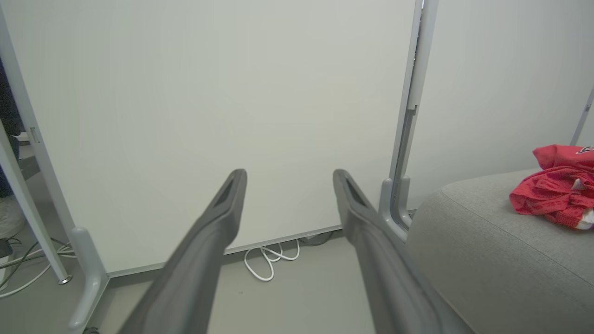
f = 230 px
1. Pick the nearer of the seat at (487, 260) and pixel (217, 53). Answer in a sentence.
For the seat at (487, 260) versus pixel (217, 53), closer to the camera is the seat at (487, 260).
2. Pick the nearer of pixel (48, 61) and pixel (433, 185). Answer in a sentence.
For pixel (48, 61) versus pixel (433, 185), closer to the camera is pixel (48, 61).
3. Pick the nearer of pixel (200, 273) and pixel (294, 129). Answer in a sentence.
For pixel (200, 273) versus pixel (294, 129), closer to the camera is pixel (200, 273).
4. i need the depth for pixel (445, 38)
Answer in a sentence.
Pixel (445, 38) lies at roughly 694 millimetres from the camera.
